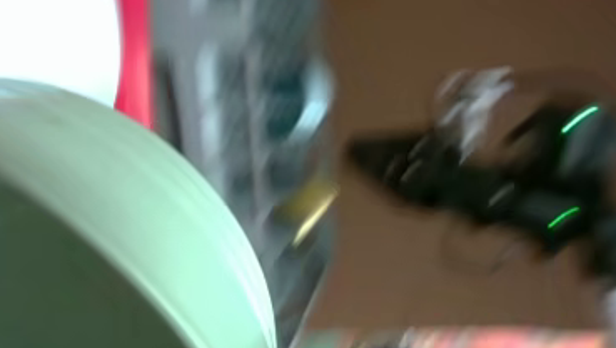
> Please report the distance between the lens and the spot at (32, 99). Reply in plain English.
Looking through the camera, the spot at (32, 99) is about 91 millimeters away.
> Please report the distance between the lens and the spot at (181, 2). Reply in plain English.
Looking through the camera, the spot at (181, 2) is about 472 millimeters away.
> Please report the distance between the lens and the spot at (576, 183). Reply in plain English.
Looking through the camera, the spot at (576, 183) is about 474 millimeters away.
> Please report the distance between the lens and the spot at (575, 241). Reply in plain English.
Looking through the camera, the spot at (575, 241) is about 479 millimeters away.
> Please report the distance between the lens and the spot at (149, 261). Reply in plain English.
Looking through the camera, the spot at (149, 261) is about 75 millimeters away.
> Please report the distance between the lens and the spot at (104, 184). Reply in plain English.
Looking through the camera, the spot at (104, 184) is about 80 millimeters away.
